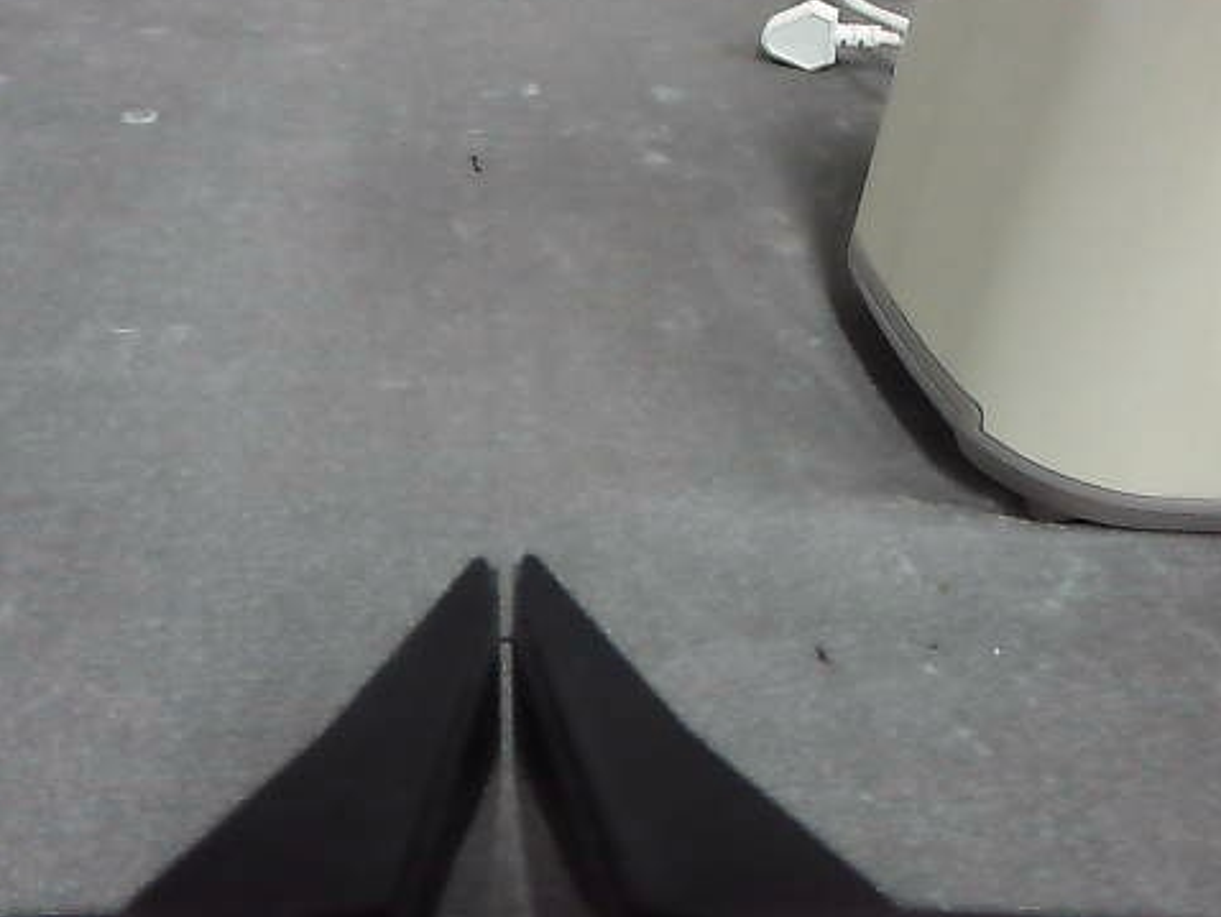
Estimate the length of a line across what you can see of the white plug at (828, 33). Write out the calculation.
Actual size ≈ 3.1 cm
Edge pixels: (819, 0), (836, 59)
Size in the image = √((836 - 819)² + (59 - 0)²) = 61 px
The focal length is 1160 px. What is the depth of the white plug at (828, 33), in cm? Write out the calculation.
Depth = focal length × actual size / size in the image = 1160 × 3.1 / 61 = 59.0 cm
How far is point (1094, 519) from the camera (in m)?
0.305
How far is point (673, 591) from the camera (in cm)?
28.5
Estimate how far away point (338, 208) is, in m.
0.438
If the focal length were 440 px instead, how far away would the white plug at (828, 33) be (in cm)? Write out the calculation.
Depth = focal length × actual size / size in the image = 440 × 3.1 / 61 = 22.4 cm
